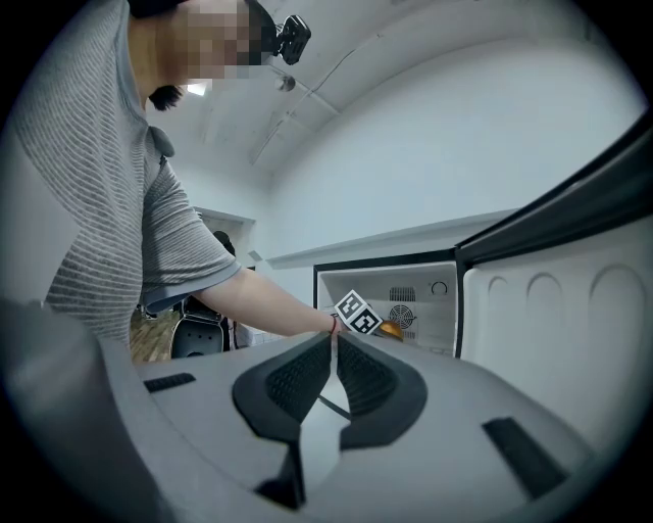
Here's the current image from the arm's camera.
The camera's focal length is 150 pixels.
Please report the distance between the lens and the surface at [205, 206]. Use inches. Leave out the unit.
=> 74.3
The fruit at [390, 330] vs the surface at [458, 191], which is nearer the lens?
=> fruit at [390, 330]
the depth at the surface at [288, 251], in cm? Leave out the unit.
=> 193.5
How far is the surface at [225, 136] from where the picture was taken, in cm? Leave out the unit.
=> 174.8
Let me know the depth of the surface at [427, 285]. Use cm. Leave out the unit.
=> 42.3
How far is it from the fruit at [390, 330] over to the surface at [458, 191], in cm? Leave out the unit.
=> 86.3
